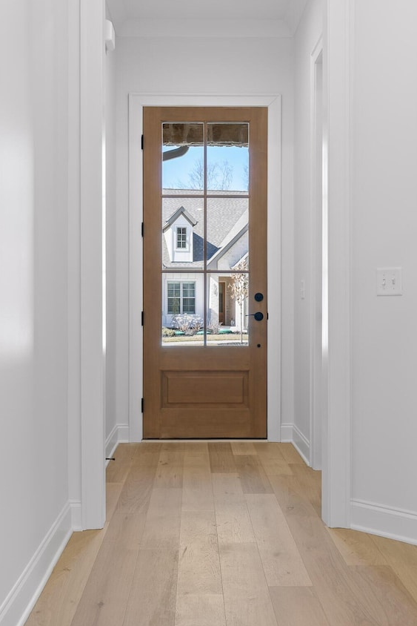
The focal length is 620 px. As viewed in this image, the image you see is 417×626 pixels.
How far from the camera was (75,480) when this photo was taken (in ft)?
8.58

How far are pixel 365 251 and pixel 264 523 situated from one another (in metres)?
1.25

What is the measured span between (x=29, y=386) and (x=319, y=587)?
1172mm

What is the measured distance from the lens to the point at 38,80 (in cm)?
208

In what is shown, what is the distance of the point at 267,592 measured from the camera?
81.3 inches

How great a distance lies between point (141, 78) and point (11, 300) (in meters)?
2.87

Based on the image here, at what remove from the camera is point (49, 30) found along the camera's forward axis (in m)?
2.24

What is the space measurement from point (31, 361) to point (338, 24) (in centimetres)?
188

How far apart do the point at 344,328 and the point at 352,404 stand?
12.8 inches

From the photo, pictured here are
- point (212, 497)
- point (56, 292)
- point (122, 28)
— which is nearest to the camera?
point (56, 292)

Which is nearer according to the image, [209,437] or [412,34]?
[412,34]

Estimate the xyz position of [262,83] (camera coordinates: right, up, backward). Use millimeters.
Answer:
(369, 1564, -4195)

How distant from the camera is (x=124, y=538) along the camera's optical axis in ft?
8.27

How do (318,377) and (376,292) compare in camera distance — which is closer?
(376,292)

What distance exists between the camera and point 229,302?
427 centimetres

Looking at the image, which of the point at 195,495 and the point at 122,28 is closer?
the point at 195,495

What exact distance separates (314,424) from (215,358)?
0.96 metres

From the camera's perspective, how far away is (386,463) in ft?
8.49

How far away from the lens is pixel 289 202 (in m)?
4.22

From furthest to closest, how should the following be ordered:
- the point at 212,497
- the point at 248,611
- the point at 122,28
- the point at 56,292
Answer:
the point at 122,28 > the point at 212,497 > the point at 56,292 > the point at 248,611

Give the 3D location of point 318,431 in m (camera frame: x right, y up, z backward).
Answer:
(0.62, -0.67, -3.52)

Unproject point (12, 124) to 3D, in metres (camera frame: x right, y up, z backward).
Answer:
(-0.57, 0.54, -1.77)

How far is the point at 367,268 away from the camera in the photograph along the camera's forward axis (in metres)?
2.61
